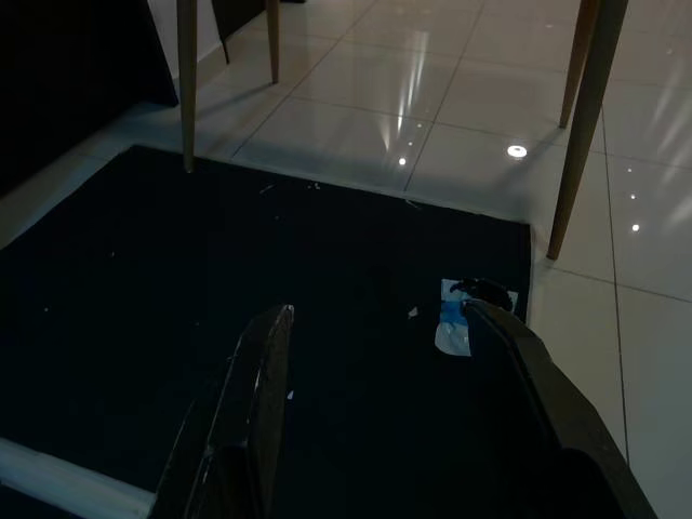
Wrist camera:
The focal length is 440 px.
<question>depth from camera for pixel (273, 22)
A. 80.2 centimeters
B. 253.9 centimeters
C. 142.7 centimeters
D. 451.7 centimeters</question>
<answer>C. 142.7 centimeters</answer>
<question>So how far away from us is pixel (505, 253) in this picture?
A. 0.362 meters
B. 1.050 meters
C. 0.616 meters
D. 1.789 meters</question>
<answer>B. 1.050 meters</answer>
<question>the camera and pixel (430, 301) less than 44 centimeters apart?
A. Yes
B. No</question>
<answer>B. No</answer>
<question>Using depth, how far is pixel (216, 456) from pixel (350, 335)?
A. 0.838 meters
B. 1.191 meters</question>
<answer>A. 0.838 meters</answer>
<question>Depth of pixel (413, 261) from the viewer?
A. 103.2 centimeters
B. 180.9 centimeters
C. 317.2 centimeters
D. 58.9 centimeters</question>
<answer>A. 103.2 centimeters</answer>
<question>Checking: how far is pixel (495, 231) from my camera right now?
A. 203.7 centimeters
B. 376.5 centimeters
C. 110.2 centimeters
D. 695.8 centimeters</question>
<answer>C. 110.2 centimeters</answer>
